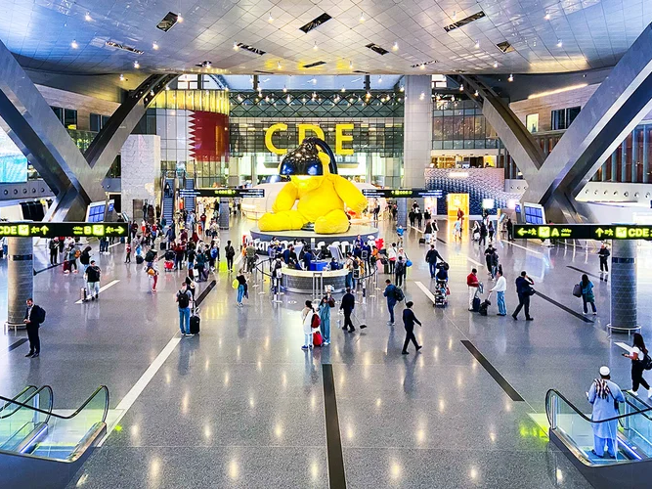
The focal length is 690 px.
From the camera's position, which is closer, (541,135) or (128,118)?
(128,118)

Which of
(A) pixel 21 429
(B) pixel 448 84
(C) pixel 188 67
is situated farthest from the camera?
(B) pixel 448 84

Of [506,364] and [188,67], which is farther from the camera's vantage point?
[188,67]

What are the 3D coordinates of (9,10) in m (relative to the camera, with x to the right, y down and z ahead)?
(-10.72, -7.93, 23.33)

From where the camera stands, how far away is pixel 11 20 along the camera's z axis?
80.9 ft

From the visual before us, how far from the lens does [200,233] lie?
39136 mm

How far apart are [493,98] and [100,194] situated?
22.7 meters

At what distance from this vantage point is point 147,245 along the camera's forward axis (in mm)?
30812

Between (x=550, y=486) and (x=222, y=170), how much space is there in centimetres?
6382

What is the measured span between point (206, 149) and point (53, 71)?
28350 mm

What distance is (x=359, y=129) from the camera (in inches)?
3125

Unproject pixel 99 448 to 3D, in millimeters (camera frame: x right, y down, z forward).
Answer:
(-2753, 2474, 8374)

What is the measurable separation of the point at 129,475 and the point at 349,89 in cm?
7411

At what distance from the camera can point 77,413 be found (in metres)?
7.85

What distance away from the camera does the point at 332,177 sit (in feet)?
102

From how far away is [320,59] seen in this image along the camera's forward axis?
113 feet

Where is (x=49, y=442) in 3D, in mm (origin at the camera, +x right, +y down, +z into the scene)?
(-3055, 2186, 7612)

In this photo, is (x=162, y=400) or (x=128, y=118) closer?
(x=162, y=400)

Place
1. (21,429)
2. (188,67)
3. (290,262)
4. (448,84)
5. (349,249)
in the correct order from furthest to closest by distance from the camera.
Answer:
(448,84) > (188,67) > (349,249) > (290,262) > (21,429)

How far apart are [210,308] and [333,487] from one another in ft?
35.2

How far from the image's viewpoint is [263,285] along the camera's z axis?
21.5 metres

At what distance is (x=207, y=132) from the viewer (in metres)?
65.2

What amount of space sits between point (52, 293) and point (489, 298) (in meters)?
12.2
